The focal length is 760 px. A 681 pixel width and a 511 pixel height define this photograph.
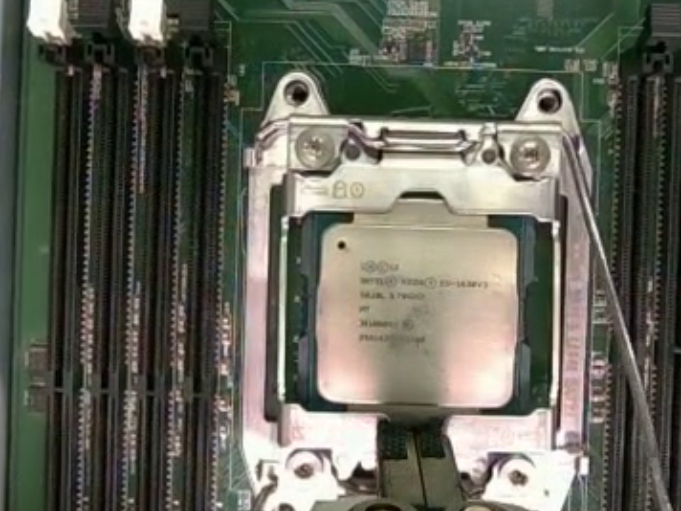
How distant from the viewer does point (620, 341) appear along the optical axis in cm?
16.0

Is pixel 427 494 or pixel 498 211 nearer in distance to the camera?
pixel 427 494

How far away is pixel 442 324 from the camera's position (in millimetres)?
164

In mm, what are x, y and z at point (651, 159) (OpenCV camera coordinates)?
(69, -21, 165)

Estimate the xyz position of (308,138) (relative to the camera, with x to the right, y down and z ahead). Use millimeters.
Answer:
(-7, -25, 164)

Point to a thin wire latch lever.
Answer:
[630,364]

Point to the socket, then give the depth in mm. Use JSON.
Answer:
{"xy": [425, 150], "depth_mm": 162}

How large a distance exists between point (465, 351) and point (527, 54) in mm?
67

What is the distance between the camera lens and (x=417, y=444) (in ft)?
0.517

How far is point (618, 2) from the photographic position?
0.165 metres

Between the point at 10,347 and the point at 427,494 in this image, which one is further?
the point at 10,347

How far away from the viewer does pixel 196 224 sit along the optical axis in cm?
17.1

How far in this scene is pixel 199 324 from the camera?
0.569ft

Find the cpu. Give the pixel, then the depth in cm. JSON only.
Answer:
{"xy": [414, 307], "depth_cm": 16.4}

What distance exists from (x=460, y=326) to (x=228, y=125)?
68 mm

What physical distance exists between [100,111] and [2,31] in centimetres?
2.7

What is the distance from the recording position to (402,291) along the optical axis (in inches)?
6.46

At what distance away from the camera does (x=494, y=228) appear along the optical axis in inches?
6.40

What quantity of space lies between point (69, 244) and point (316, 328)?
2.31 inches
